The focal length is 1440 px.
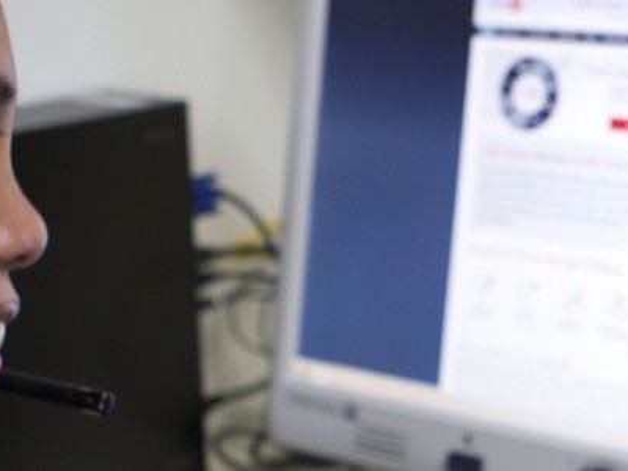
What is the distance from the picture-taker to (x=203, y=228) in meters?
1.07

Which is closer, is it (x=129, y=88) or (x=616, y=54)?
(x=616, y=54)

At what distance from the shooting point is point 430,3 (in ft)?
2.55

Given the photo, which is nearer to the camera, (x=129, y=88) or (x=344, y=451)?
(x=344, y=451)

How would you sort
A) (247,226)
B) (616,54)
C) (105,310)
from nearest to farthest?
(616,54)
(105,310)
(247,226)

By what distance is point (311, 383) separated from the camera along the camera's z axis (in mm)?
842

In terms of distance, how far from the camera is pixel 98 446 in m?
0.89

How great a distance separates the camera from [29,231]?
608mm

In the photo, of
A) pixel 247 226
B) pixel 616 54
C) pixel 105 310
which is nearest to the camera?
pixel 616 54

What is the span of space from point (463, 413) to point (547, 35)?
207 millimetres

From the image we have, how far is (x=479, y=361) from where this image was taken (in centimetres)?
77

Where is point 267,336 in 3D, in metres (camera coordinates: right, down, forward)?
(-0.03, 0.08, 1.09)

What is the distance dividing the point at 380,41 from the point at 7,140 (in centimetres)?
26

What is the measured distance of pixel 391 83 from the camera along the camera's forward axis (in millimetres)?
793

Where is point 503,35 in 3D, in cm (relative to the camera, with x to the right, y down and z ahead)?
(10, -11, 76)

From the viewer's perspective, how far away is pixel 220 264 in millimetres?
1096

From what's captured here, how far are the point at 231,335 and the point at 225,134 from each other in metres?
0.15

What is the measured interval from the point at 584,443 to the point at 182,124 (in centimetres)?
34

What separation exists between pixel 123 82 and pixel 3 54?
1.42ft

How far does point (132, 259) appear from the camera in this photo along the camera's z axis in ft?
2.93

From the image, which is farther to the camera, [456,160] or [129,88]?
[129,88]

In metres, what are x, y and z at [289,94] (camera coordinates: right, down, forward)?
(-0.02, -0.11, 1.13)

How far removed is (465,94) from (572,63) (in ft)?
0.20
